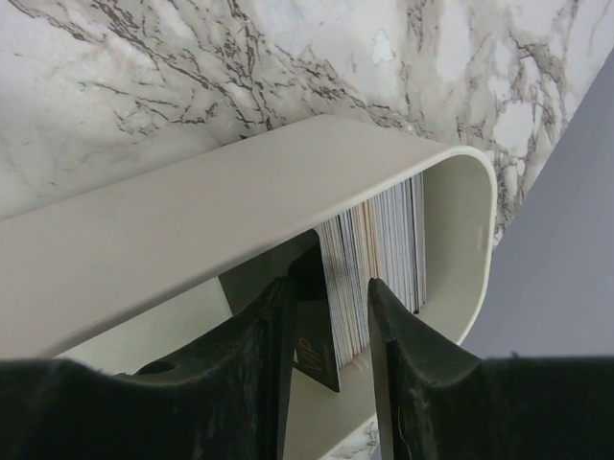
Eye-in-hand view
Input: How far back from the spot at pixel (243,126) is the spot at pixel (598,186) along the optical axis?
Output: 16.7 centimeters
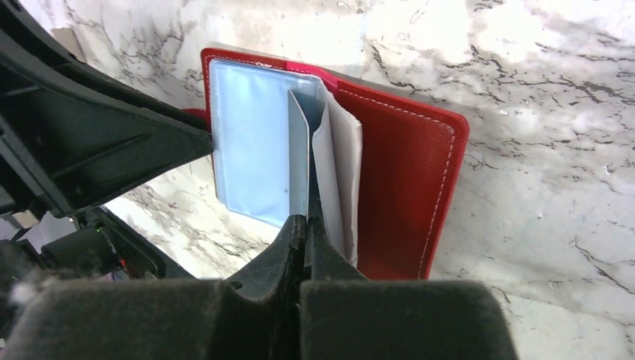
Input: How far back from the spot at pixel (484,306) is the spot at pixel (106,111) along the optical axis?
Output: 12.8 centimeters
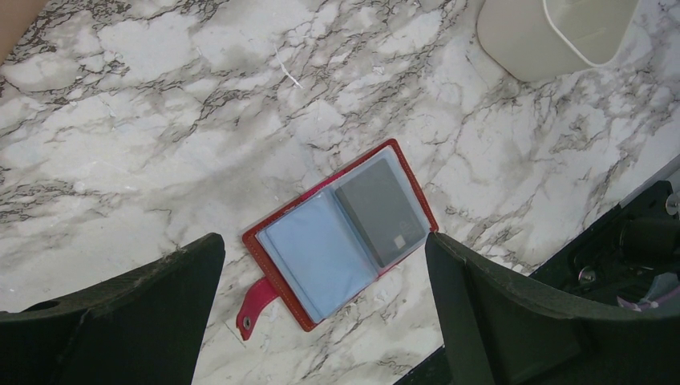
Input: How far back from the spot at pixel (488,178) is the spot at pixel (585,297) along the optical axis?
Output: 6.1 centimeters
